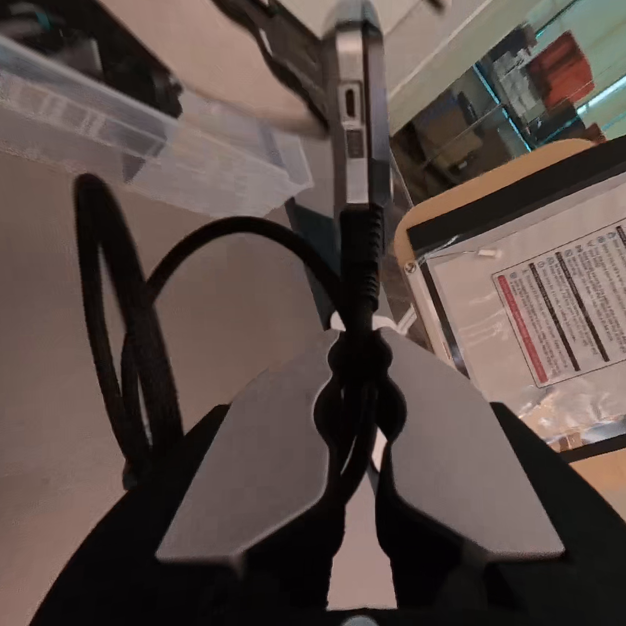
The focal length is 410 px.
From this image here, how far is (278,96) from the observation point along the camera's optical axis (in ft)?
0.45

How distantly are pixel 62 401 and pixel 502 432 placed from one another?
294 mm

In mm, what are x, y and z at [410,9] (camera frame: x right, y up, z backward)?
(731, 2145, -3123)

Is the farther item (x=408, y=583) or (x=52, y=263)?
(x=408, y=583)

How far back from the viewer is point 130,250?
12.2 cm

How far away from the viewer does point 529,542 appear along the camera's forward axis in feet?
0.19

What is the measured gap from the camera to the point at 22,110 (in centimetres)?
31.8

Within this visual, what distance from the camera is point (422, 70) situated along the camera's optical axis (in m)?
3.29

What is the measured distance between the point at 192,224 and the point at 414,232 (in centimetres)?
23.5

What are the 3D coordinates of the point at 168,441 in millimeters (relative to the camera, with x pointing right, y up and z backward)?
(-34, -32, -101)

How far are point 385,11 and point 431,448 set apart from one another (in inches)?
146.81

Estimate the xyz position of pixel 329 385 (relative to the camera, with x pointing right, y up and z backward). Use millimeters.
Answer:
(5, -19, -101)

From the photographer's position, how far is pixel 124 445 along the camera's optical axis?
0.13 m

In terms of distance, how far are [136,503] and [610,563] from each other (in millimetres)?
79

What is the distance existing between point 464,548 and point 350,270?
9.0cm

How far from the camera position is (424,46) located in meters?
3.03

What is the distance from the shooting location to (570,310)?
0.37 metres

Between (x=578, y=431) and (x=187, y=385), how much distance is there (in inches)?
13.97

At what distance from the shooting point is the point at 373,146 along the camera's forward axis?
0.437ft
